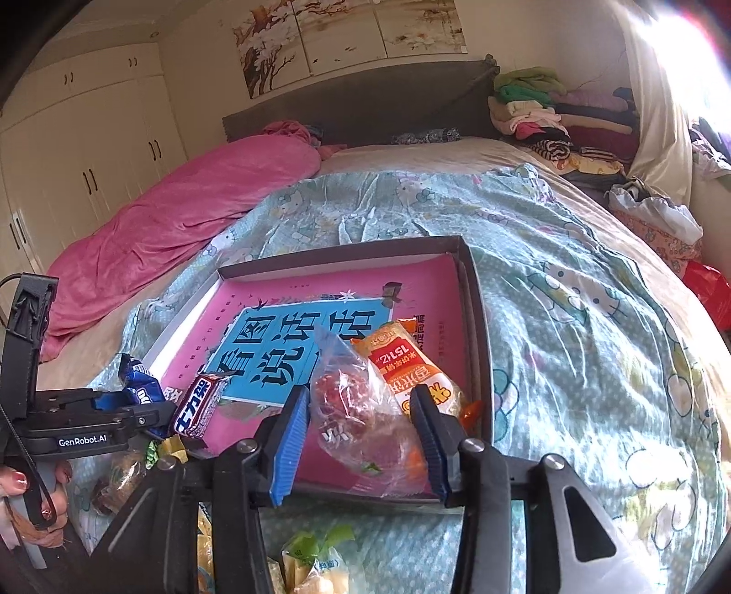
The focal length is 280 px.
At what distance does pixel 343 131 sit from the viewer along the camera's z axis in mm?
1648

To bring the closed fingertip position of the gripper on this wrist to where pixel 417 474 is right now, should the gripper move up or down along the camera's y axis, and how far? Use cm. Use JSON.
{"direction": "down", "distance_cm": 2.7}

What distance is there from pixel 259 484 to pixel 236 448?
0.050ft

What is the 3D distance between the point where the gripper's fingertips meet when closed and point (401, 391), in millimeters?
21

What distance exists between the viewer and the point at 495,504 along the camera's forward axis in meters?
0.049

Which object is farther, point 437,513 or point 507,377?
point 507,377

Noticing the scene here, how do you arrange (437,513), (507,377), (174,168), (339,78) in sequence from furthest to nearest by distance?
1. (174,168)
2. (339,78)
3. (507,377)
4. (437,513)

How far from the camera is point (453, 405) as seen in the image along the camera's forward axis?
0.433 ft

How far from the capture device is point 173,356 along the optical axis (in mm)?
256

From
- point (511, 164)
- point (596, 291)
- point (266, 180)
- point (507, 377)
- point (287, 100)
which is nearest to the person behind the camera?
point (507, 377)

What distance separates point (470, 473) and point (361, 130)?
2041 millimetres

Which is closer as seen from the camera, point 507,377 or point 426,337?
point 507,377

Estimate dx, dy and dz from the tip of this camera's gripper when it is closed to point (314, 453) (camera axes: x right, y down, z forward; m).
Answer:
(-0.029, 0.042, 0.020)

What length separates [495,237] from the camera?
31.8 cm

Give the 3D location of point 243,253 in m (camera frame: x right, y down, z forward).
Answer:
(-0.202, -0.112, 0.436)

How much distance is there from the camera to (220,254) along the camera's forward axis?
0.478 meters

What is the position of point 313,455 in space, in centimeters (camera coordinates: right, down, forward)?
(-2.9, 7.9, 14.9)

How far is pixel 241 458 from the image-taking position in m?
0.067

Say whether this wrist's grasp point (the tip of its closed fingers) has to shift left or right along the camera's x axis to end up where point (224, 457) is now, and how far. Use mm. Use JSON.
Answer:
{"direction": "left", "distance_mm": 41}

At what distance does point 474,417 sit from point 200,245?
0.714 m

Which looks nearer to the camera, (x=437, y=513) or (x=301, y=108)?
(x=437, y=513)

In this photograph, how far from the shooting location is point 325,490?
10.5 centimetres

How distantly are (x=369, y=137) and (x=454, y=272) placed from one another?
182.2cm

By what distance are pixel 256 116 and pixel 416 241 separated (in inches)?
91.87

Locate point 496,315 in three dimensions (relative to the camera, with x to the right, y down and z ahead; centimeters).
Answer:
(10.5, -0.3, 20.3)

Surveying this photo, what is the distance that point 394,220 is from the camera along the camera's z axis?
0.424 m

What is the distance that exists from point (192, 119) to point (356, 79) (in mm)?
1717
